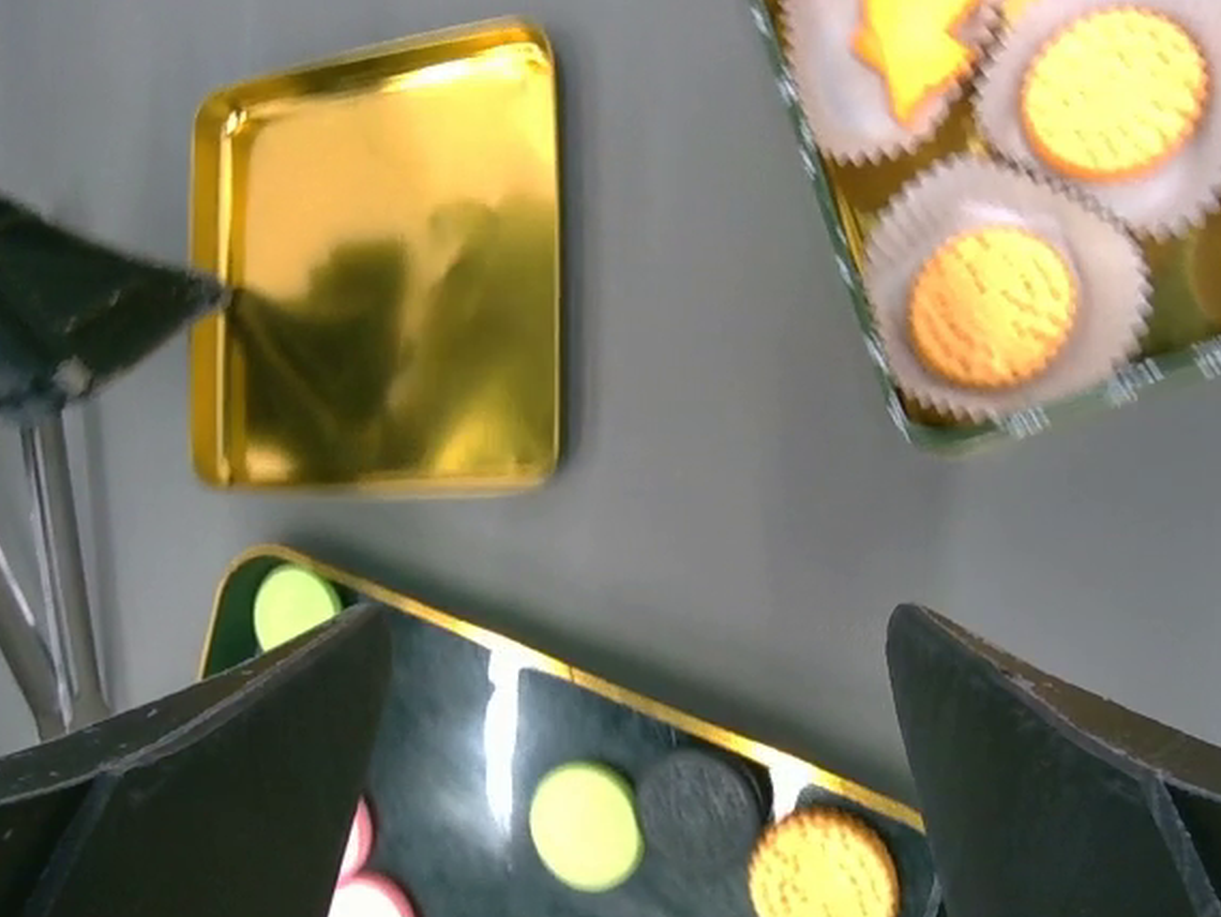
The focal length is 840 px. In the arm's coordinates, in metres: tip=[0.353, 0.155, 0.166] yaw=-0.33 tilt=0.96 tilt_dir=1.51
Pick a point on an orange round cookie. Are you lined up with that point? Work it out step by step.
Orange round cookie: at (1117, 86)
Going straight down, the gripper lands at: (796, 587)
Error right in the picture ≈ 0.098 m
Error up in the picture ≈ 0.146 m
Picture right, in the arm's axes = (cos(yaw), sin(yaw)) = (cos(-0.33), sin(-0.33)) = (0.946, -0.324)
Picture up, in the arm's axes = (-sin(yaw), cos(yaw)) = (0.324, 0.946)
Move = error right × picture right + error up × picture up = 0.098 × (0.946, -0.324) + 0.146 × (0.324, 0.946) = (0.140, 0.106) m
Goal = tip + move = (0.353, 0.155) + (0.140, 0.106) = (0.493, 0.261) m
Distance to move = √(0.140² + 0.106²) = 0.176 m
Lined up (within 0.02 m)? 0.176 ≥ 0.02, so no
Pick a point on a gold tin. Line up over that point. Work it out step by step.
Gold tin: at (373, 187)
Going straight down, the gripper lands at: (796, 587)
Error right in the picture ≈ -0.174 m
Error up in the picture ≈ 0.162 m
Picture right, in the arm's axes = (cos(yaw), sin(yaw)) = (cos(-0.33), sin(-0.33)) = (0.946, -0.324)
Picture up, in the arm's axes = (-sin(yaw), cos(yaw)) = (0.324, 0.946)
Move = error right × picture right + error up × picture up = -0.174 × (0.946, -0.324) + 0.162 × (0.324, 0.946) = (-0.112, 0.210) m
Goal = tip + move = (0.353, 0.155) + (-0.112, 0.210) = (0.241, 0.365) m
Distance to move = √((-0.112)² + 0.210²) = 0.238 m
Lined up to begin with (within 0.02 m)? 0.238 ≥ 0.02, so no
